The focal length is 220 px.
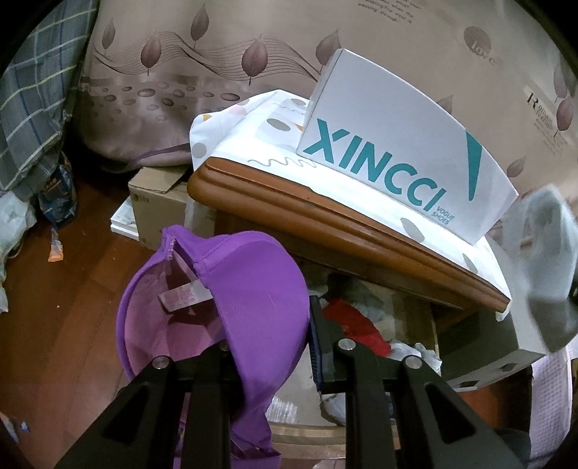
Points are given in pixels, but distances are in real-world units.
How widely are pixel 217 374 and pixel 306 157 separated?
0.609ft

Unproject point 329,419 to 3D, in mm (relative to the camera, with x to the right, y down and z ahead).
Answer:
(59, 247, 240)

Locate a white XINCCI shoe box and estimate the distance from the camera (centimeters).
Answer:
[397, 144], 16.5 centimeters

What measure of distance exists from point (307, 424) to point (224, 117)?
0.543m

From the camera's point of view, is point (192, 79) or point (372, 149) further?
point (192, 79)

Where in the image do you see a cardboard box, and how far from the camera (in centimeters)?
[159,202], 44.0 centimeters

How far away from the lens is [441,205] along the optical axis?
7.86 inches

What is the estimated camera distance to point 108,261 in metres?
0.500

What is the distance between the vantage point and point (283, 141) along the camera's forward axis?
20.8 centimetres

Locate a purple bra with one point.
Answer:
[231,310]

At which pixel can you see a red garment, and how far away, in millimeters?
(356, 321), 297 millimeters

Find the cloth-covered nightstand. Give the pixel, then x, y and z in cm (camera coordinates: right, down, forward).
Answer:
[325,220], at (2.7, -1.8, 15.9)

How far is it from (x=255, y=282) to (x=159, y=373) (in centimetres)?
5.6

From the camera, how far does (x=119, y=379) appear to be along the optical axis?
1.096 feet

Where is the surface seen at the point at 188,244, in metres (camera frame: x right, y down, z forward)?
(-0.045, 0.000, 0.093)

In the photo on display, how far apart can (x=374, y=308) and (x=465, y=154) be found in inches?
11.04

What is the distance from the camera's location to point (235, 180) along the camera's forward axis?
149 millimetres

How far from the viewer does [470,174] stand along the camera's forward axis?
0.534 ft

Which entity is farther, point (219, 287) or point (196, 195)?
point (196, 195)

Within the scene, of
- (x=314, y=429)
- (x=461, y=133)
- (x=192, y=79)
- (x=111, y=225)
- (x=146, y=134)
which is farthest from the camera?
(x=111, y=225)

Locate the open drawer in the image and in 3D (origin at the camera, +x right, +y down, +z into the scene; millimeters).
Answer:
(303, 431), at (20, 240, 211)

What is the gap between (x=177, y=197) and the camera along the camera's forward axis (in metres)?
0.444

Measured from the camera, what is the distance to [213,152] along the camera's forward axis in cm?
15.9
